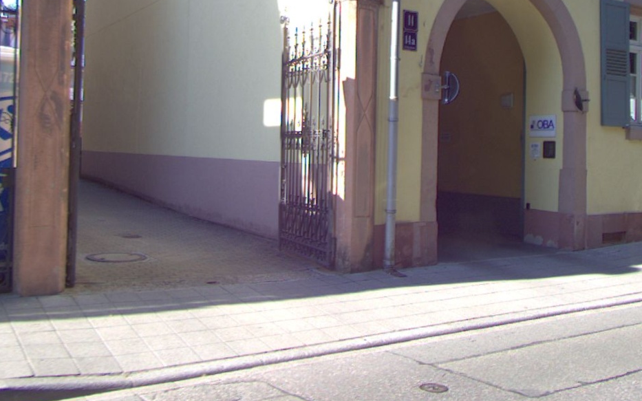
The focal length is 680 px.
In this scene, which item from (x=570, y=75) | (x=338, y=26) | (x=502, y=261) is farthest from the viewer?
(x=570, y=75)

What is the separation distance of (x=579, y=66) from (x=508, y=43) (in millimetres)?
2033

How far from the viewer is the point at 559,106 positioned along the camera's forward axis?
10.3 m

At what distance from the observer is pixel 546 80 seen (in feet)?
34.2

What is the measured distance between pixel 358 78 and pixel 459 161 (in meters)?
5.74

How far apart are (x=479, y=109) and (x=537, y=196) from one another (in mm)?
2543

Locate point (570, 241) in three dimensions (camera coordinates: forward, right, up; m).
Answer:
(10.31, 3.71, -0.56)

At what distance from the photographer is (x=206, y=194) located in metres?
12.6

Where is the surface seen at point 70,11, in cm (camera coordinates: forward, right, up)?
(643, -245, 178)

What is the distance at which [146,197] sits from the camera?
1445 cm

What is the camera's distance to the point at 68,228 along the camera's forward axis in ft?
21.2

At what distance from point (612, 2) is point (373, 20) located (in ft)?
15.6

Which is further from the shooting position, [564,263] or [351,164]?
[564,263]

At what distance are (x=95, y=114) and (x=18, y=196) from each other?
13.5 metres

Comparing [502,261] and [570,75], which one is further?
[570,75]

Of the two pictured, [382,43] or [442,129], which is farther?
[442,129]

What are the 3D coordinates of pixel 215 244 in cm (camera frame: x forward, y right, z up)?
(922, -143, -56)

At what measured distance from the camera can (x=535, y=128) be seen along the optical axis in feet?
34.9

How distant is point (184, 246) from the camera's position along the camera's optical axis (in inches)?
358

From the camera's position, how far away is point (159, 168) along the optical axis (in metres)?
14.5

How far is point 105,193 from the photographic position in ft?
49.4

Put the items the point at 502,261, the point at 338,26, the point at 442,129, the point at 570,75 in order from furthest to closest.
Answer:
the point at 442,129 → the point at 570,75 → the point at 502,261 → the point at 338,26

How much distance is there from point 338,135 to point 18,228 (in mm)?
3622
